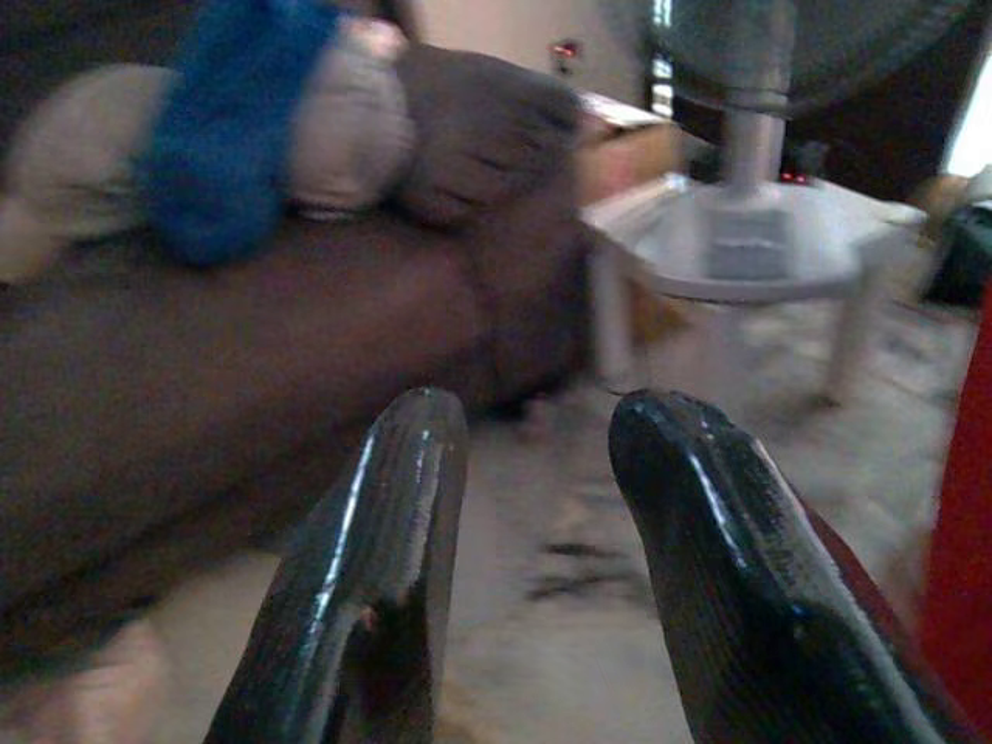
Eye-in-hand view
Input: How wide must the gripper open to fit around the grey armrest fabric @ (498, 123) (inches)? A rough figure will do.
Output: 8 in.
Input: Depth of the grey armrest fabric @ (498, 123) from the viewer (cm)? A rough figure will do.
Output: 82 cm.
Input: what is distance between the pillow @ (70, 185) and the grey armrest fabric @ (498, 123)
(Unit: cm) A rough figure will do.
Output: 63 cm.
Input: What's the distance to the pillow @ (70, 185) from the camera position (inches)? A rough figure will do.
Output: 36 in.
